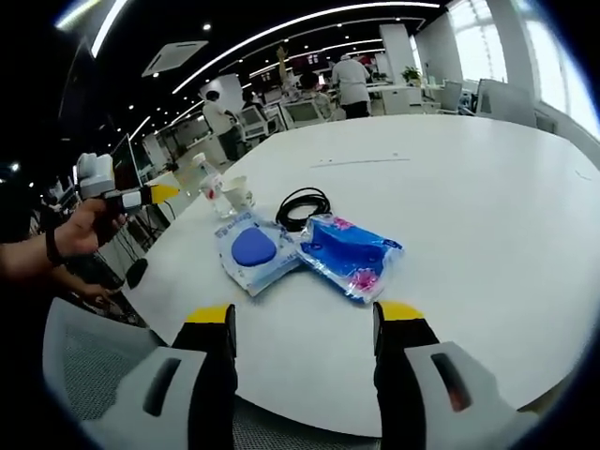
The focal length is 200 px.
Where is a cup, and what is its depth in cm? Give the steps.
Position in the image: (234, 189)
Endpoints: (226, 199), (248, 190)
Size in pixels = √((248 − 226)² + (199 − 190)²) = 24 px
Physical size ≈ 5.4 cm
Depth = focal length × physical size / size in pixels = 200 × 5.4 / 24 = 45.0 cm
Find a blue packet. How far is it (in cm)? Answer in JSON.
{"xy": [352, 257], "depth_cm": 25.3}
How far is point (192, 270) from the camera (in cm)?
36.2
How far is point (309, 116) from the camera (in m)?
1.716
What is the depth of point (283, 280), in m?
0.284
